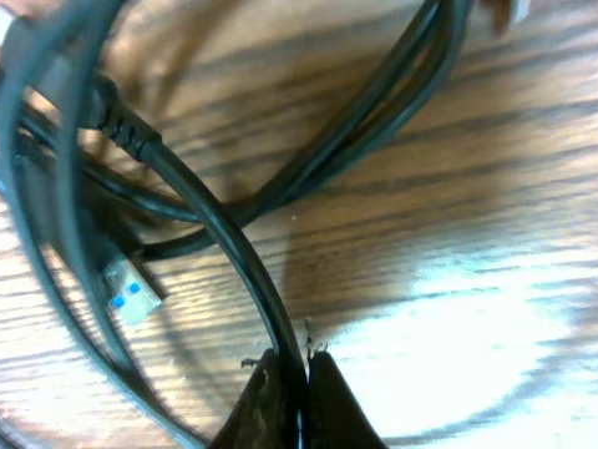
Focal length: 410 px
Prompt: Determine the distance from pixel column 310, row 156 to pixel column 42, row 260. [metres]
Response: 0.080 metres

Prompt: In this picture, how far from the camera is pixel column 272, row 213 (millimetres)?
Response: 96 millimetres

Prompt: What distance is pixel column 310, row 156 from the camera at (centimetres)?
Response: 8.7 centimetres

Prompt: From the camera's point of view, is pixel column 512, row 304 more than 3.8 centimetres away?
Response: yep

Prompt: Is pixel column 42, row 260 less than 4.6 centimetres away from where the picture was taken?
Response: nope

